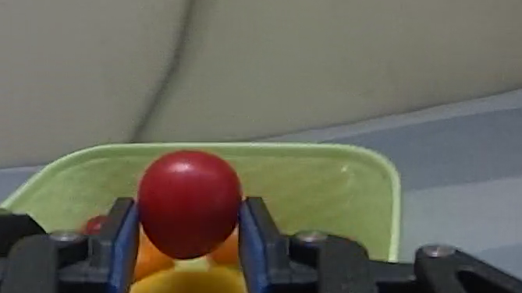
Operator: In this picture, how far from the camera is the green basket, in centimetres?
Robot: 24.5 cm
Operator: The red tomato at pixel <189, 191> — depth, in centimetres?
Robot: 13.0 cm
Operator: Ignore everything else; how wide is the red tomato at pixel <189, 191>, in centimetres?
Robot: 2.4 cm
